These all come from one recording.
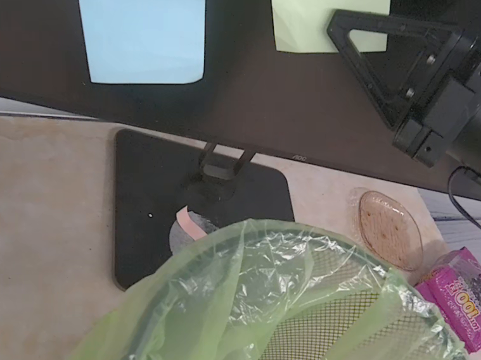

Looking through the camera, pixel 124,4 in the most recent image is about 28 cm away.
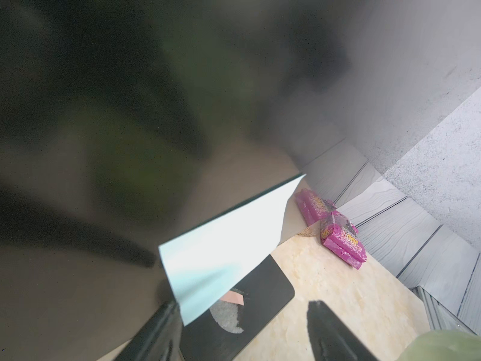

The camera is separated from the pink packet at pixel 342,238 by 60 cm.
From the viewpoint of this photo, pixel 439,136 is 60 cm away.
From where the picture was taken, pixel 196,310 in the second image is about 13 cm away.
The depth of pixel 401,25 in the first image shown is 26 cm.
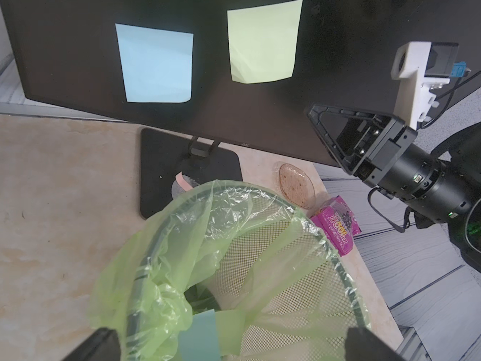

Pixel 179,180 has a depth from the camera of 48 cm.
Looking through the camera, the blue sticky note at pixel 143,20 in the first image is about 29 cm away.
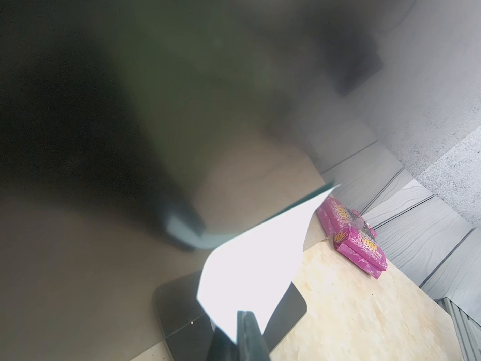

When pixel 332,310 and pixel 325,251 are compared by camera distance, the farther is pixel 325,251.
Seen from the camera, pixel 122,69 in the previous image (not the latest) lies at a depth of 26 cm.
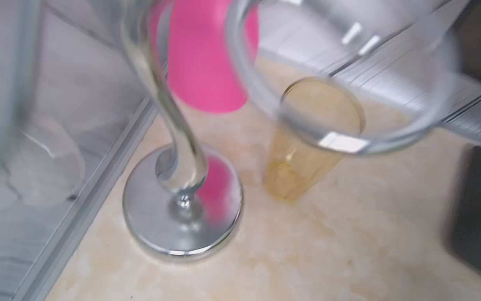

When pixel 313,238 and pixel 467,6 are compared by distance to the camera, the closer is pixel 467,6.
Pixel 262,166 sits 36 cm from the camera.
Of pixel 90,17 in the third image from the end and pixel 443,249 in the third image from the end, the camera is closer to pixel 90,17 in the third image from the end.
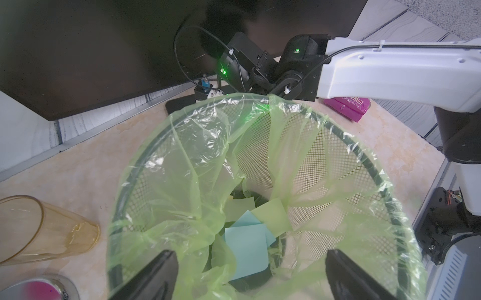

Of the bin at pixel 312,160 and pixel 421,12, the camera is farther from pixel 421,12.
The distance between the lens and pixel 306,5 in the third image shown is 25 cm.
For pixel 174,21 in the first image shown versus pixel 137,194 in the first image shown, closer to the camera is pixel 174,21 in the first image shown.
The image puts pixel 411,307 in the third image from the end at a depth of 63 cm.
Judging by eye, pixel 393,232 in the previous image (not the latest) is 34 cm from the camera.
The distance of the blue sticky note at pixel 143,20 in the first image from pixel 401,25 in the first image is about 16 cm.
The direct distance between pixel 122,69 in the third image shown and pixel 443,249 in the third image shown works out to 86 cm.
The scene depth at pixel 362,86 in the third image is 36 cm.
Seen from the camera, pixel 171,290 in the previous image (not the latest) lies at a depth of 27 cm.
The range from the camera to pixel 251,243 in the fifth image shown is 31 cm.
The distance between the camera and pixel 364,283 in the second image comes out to 59 cm.
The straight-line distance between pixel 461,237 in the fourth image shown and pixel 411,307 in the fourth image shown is 25 cm.
